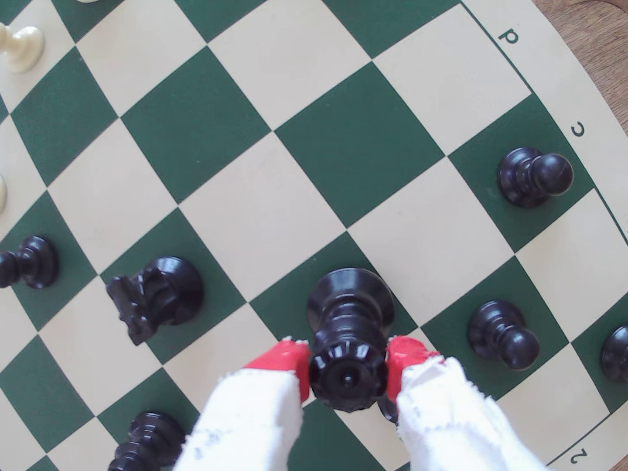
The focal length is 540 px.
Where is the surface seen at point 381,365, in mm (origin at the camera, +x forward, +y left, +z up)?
(110, -14, -27)

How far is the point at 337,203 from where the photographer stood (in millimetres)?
154

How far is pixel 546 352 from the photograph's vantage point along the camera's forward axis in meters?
0.152

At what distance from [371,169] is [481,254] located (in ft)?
0.133

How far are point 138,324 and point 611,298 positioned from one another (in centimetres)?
14.1

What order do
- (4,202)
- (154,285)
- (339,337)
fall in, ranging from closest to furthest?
(339,337) < (154,285) < (4,202)

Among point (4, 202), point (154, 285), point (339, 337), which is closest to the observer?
point (339, 337)

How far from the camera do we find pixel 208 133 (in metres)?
0.156

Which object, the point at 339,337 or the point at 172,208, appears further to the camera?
the point at 172,208

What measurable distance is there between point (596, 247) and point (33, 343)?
0.632 feet

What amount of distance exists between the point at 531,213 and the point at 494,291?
0.085 ft

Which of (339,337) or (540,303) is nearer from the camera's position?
(339,337)

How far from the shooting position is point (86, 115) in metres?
0.158

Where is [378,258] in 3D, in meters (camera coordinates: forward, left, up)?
(0.154, -0.018, -0.007)

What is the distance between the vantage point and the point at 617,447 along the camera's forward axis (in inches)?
5.97

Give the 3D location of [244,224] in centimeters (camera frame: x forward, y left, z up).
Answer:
(15.6, 2.0, 0.3)

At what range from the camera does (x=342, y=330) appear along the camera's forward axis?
117mm

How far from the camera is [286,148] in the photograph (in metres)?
0.154

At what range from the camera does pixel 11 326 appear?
0.164m

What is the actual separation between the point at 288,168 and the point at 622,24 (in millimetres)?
128

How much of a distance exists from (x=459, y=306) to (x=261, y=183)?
68 mm

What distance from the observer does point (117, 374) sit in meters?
0.161
